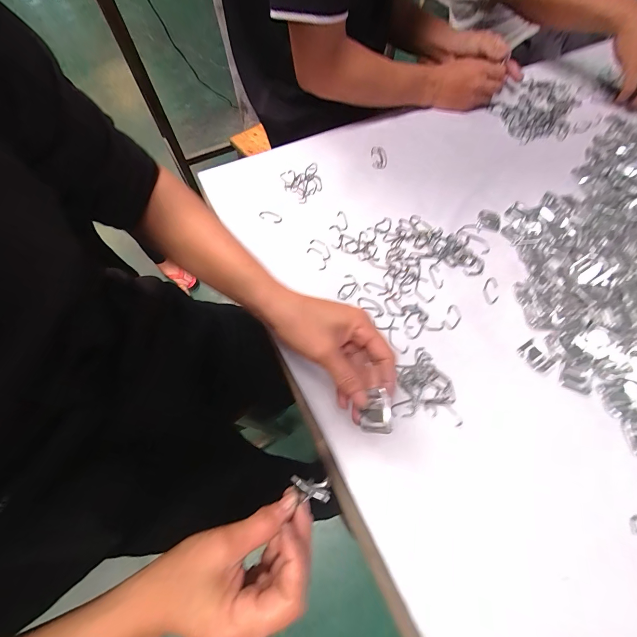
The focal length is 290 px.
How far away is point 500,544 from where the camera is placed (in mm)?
260

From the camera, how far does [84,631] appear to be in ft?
0.580

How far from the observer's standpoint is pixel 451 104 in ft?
1.732

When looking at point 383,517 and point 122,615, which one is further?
point 383,517

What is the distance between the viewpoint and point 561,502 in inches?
10.64

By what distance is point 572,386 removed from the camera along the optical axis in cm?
31.5

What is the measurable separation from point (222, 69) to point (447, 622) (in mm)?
2677

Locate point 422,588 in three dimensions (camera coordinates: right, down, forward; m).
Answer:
(0.089, 0.232, 0.248)

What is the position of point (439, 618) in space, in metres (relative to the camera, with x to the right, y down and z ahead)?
(0.100, 0.248, 0.237)

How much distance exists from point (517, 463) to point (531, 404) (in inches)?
2.52

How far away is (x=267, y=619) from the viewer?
163 mm

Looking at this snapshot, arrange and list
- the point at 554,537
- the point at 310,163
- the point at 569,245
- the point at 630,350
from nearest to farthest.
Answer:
1. the point at 554,537
2. the point at 630,350
3. the point at 569,245
4. the point at 310,163

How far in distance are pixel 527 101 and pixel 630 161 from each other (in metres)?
0.219

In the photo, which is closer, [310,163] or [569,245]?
[569,245]

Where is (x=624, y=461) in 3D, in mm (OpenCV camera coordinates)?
(302, 141, 283)

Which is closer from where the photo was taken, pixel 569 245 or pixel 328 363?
pixel 328 363

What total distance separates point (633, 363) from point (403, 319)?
0.801ft

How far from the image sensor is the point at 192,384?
0.357 meters

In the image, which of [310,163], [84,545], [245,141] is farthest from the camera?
[245,141]

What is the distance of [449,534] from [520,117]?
67.2 centimetres

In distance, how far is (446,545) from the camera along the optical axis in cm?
26.3

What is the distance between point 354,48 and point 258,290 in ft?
1.391

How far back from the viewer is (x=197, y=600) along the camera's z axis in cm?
17.2
